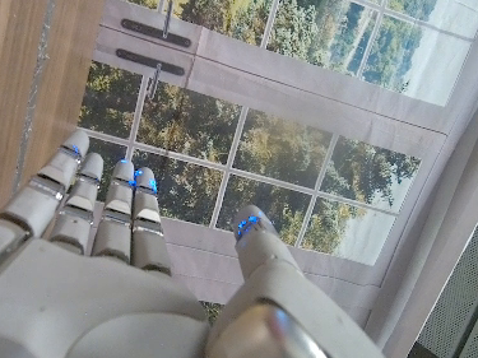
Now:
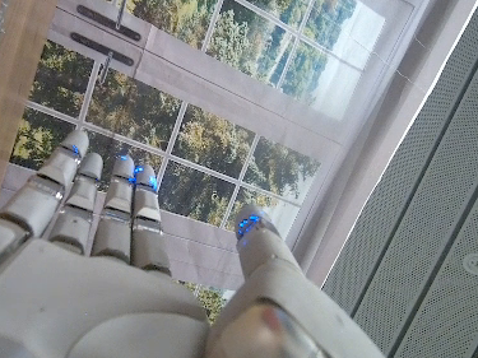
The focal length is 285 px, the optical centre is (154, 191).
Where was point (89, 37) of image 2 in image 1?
[135, 51]
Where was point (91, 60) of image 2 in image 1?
[138, 75]
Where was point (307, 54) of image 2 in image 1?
[395, 30]
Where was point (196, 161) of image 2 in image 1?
[262, 172]
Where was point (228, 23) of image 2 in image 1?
[291, 10]
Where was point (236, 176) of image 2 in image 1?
[311, 185]
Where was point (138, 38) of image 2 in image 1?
[188, 44]
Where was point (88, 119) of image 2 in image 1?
[139, 138]
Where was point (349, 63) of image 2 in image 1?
[453, 32]
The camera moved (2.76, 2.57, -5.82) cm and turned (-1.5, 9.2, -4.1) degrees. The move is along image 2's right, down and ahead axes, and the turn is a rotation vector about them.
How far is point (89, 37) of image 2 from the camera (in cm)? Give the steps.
In image 1: (135, 51)
Lens distortion: small, but non-square pixels can throw off triangulation
Depth by eye ≈ 54.2 cm
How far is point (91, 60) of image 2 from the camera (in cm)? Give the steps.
In image 1: (138, 75)
Lens distortion: small, but non-square pixels can throw off triangulation
Depth by eye ≈ 55.1 cm
